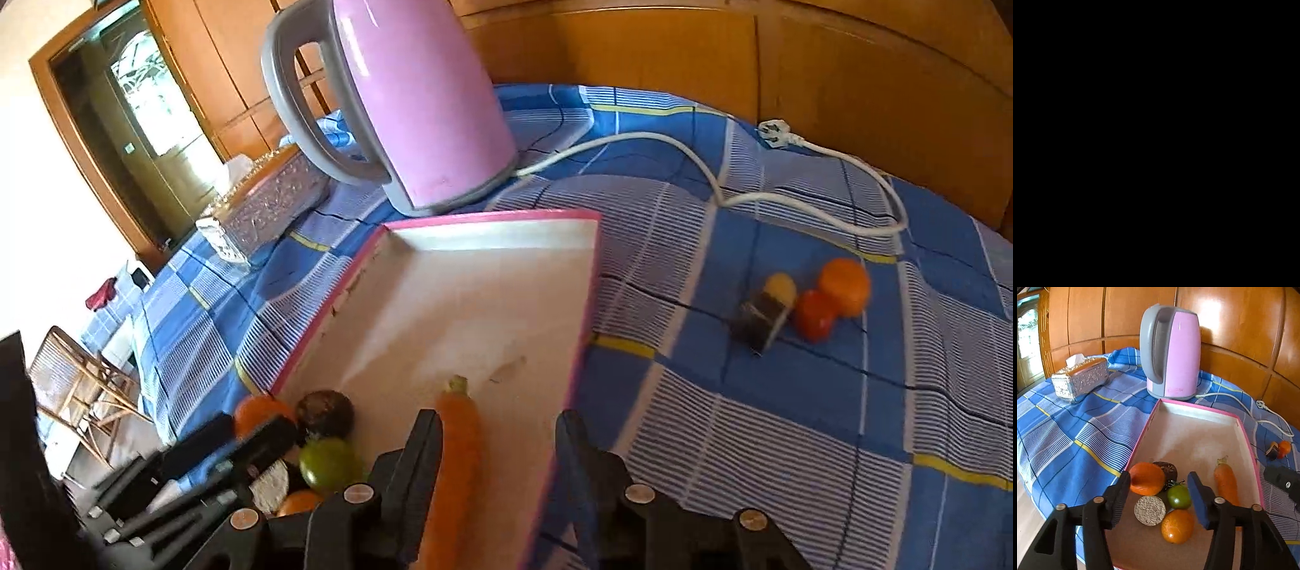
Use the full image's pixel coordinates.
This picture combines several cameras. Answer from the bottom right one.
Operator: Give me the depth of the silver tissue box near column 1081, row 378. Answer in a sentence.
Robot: That's 31.7cm.
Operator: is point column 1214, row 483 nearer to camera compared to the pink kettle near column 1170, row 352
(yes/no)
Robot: yes
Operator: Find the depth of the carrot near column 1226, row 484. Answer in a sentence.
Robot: I'd say 14.8cm.
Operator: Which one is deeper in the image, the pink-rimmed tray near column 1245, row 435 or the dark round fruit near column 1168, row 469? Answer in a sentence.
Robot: The pink-rimmed tray is the farther one.
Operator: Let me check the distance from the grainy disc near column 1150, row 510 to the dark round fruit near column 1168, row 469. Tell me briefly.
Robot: Looks like 6.0cm.
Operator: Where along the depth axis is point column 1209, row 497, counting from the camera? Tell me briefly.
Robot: Approximately 7.6cm.
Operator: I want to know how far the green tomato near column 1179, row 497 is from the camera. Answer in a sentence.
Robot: It's about 13.0cm away.
